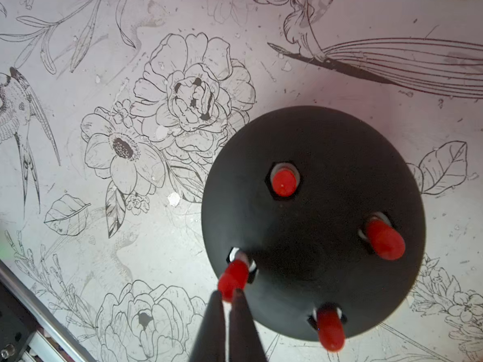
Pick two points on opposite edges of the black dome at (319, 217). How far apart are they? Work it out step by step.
Real span ≈ 8.2 cm
Edges: (255, 275), (396, 149)
Span in pixels = sqrt((396 - 255)^2 + (275 - 149)^2) = 189 px
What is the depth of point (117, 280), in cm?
26.8
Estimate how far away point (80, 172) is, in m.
0.27
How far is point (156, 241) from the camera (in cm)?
25.5
